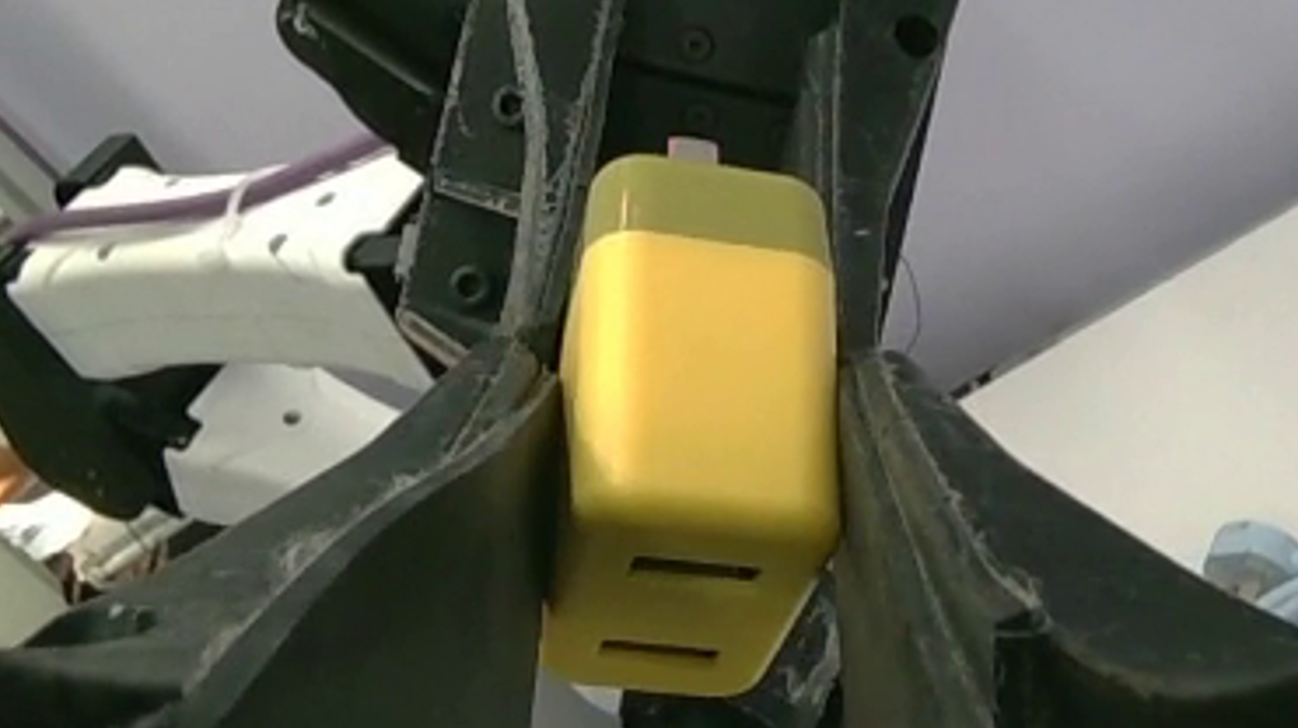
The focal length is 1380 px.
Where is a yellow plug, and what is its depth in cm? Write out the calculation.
Pixel: (697, 355)
Edge pixels: (684, 694), (717, 167)
Size in the image = √((717 - 684)² + (694 - 167)²) = 528 px
True size ≈ 5.5 cm
Distance = focal length × true size / size in the image = 1380 × 5.5 / 528 = 14.4 cm
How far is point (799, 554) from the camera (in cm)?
12.5
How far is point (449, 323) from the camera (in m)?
0.213
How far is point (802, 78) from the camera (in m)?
0.212
